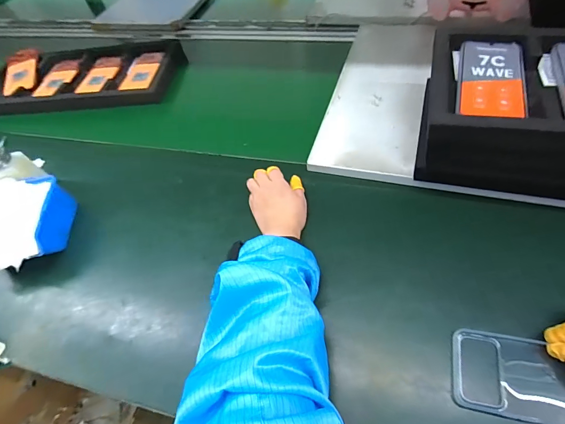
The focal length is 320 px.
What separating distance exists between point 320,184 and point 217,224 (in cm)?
17.4

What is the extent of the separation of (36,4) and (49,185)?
202.0 cm

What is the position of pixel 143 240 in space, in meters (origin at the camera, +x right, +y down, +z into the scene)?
(-0.219, 0.045, 0.537)

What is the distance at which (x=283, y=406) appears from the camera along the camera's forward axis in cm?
24.5

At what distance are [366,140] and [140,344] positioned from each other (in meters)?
0.450

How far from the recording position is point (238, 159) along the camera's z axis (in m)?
0.586

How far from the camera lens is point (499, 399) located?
1.050 ft

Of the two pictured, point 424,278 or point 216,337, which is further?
point 424,278

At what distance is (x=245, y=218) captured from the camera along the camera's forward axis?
0.501m

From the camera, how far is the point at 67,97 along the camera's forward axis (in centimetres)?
74.8

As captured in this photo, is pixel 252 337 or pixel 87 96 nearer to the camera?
pixel 252 337

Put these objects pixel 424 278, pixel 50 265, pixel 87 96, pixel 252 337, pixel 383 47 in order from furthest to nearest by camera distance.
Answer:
pixel 87 96 → pixel 383 47 → pixel 50 265 → pixel 424 278 → pixel 252 337

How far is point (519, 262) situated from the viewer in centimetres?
39.4

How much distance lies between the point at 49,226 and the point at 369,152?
508 mm

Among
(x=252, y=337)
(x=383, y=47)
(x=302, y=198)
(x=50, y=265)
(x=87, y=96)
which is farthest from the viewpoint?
(x=87, y=96)

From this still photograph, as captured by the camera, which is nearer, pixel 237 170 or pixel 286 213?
pixel 286 213

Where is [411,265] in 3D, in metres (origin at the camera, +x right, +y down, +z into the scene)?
(0.176, 0.072, 0.422)

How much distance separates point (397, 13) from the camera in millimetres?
794

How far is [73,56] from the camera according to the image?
0.910 metres

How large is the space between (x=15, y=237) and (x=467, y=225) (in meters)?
0.643

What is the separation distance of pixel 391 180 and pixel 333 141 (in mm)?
123

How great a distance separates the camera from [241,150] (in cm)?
61.1

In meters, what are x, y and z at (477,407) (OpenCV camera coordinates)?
(0.206, 0.206, 0.321)
